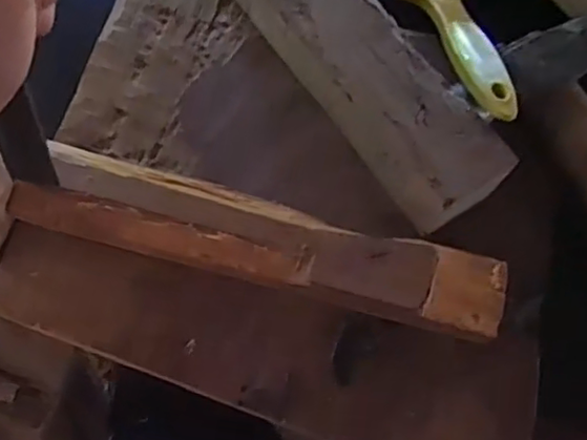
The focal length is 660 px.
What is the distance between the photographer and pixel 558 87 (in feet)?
1.105

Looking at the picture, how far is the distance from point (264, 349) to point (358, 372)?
0.045m

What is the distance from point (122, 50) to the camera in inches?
14.20

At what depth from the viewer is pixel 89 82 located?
1.160 ft

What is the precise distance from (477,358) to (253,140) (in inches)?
6.09

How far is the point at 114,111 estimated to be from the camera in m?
0.348

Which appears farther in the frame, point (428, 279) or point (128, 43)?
point (128, 43)

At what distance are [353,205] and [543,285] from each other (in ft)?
0.320

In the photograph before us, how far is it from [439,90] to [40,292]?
212 mm

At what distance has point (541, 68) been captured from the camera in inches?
13.41

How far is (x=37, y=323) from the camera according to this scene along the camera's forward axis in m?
0.307

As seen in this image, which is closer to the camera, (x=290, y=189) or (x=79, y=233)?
(x=79, y=233)

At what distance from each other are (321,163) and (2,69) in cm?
18.6

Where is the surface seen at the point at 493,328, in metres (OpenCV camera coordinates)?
(0.088, 0.048, 0.300)

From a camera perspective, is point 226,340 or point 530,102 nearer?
point 226,340

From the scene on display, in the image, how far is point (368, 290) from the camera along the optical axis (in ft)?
0.986

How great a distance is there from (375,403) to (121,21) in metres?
0.245

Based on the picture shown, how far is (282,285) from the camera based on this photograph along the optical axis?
30.3 centimetres

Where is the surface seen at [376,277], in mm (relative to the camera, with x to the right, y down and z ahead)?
(37, 26, 301)

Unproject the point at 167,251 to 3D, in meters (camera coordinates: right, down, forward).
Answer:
(-0.059, 0.015, 0.304)

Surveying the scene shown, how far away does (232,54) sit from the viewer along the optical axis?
14.42 inches
